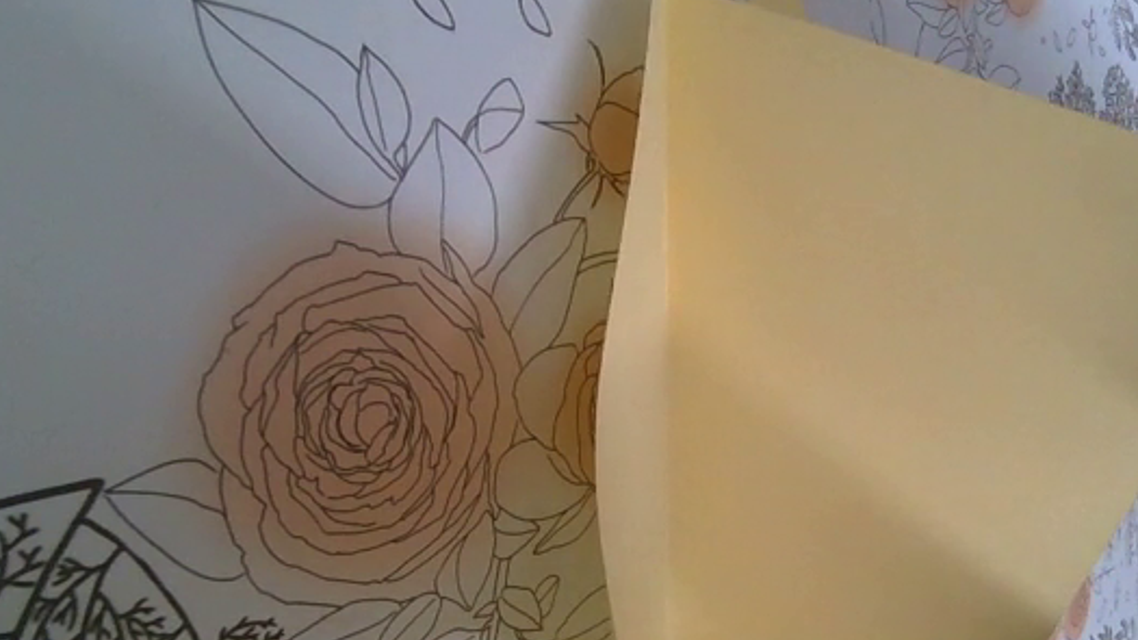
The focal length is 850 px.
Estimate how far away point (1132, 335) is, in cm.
11.4
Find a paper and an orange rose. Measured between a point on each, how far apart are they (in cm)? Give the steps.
Paper: pixel (926, 306), depth ~ 11.5 cm
Orange rose: pixel (358, 391), depth ~ 9.5 cm
Difference across the image ~ 7.2 cm
Depth difference = 11.5 - 9.5 = 2.0 cm
Distance = sqrt(difference across the image**2 + depth difference**2) = sqrt(7.2**2 + 2.0**2) = 7.5 cm
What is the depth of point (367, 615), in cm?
9.8
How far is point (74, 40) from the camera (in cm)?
7.2
